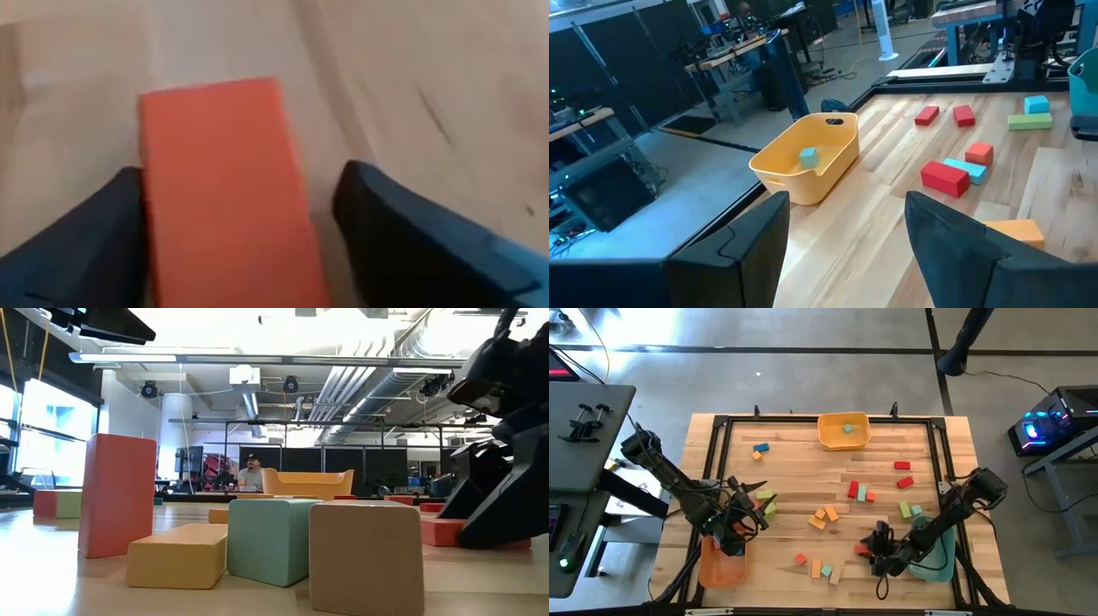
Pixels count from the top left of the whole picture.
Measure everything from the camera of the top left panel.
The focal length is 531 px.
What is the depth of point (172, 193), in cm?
8.0
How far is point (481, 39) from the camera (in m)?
0.107
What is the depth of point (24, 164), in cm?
9.6
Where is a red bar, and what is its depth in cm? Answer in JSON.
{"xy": [232, 234], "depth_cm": 7.9}
